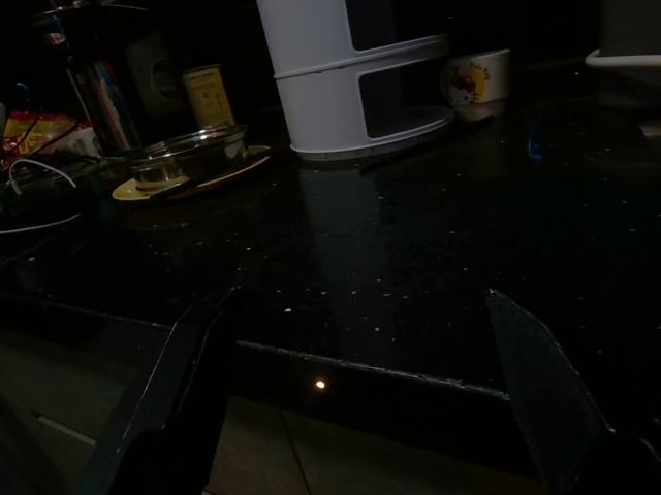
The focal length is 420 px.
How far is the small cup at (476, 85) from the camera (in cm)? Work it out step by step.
Physical size: about 9.1 cm
Edge pixels: (441, 85), (509, 85)
Size in the image = 509 - 441 = 68 px
Depth = focal length * physical size / size in the image = 420 * 9.1 / 68 = 56.2 cm
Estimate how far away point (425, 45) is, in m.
0.493
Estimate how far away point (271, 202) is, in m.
0.428
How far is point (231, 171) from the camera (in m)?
0.523
